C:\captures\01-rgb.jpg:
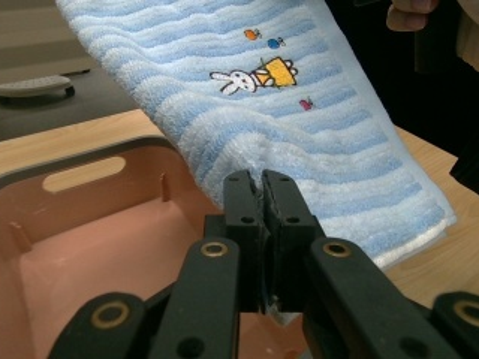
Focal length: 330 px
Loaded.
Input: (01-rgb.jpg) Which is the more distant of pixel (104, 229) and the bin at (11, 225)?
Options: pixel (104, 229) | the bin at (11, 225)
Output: pixel (104, 229)
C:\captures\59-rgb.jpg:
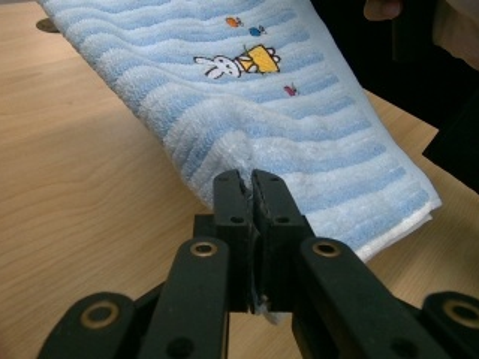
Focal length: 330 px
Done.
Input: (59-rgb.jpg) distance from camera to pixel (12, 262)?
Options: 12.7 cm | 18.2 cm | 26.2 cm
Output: 18.2 cm
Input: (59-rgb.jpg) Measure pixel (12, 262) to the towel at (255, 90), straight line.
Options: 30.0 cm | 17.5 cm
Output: 17.5 cm
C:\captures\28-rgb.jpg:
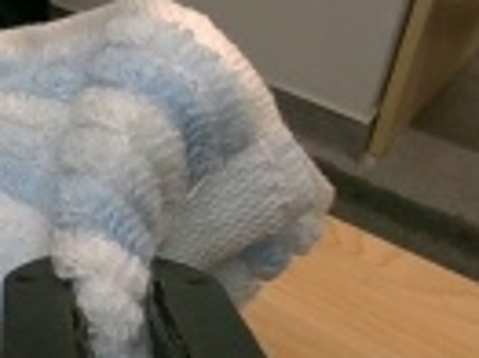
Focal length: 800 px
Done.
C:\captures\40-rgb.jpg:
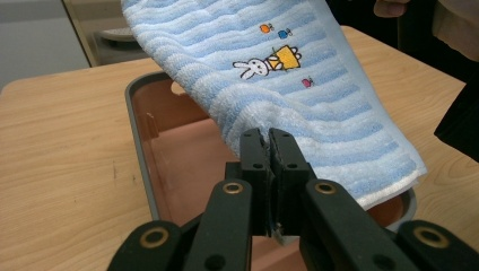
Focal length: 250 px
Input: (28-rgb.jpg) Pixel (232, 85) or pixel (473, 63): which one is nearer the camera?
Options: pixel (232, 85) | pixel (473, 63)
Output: pixel (232, 85)
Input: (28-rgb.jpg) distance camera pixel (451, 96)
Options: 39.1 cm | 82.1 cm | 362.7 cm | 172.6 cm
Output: 172.6 cm
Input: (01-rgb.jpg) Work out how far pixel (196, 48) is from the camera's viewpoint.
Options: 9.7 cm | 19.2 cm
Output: 19.2 cm
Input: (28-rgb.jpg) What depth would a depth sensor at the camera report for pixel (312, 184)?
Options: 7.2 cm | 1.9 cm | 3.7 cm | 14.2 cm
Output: 14.2 cm
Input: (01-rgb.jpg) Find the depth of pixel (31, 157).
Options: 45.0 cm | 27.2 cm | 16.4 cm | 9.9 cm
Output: 45.0 cm
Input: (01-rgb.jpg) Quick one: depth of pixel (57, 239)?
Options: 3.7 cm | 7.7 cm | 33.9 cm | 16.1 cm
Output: 33.9 cm
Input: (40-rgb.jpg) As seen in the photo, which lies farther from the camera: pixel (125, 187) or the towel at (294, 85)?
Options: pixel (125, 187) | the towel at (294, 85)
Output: pixel (125, 187)
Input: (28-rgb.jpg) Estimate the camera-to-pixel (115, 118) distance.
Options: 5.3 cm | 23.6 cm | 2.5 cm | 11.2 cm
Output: 11.2 cm
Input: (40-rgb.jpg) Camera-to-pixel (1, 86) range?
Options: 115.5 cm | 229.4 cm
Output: 115.5 cm
